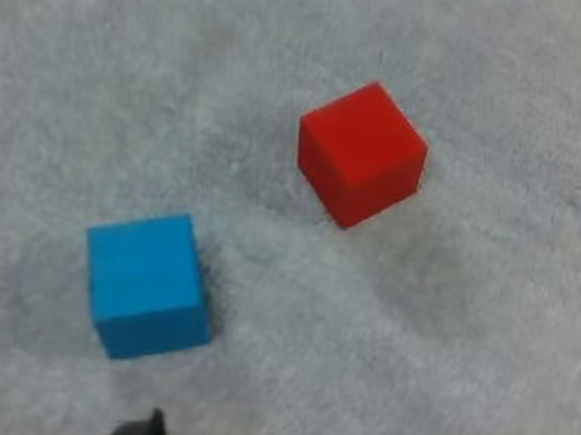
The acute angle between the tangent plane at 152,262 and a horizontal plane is 2 degrees.
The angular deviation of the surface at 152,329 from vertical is 0 degrees.
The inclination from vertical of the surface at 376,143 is 89 degrees.
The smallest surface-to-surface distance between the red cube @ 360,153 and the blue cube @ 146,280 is 0.058 m.
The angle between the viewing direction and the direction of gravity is 29 degrees.
